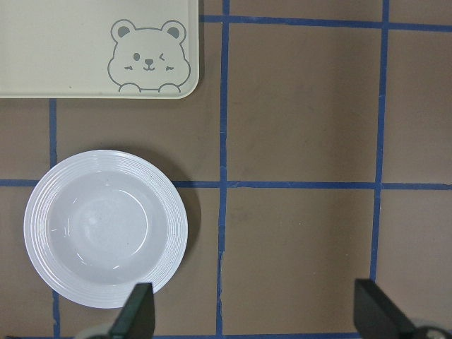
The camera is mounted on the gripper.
Operator: Quick one: lateral offset from the jaws to the plate at (x=106, y=227)? (in m)
Robot: left 0.190 metres
Operator: Compute the distance along the gripper's forward axis from the finger tips to the plate at (x=106, y=227). (in m)
Robot: 0.315 metres
Operator: What's the hand-relative offset to the tray at (x=80, y=49)? (in m)
Robot: left 0.219 metres, up 0.193 metres and forward 0.324 metres
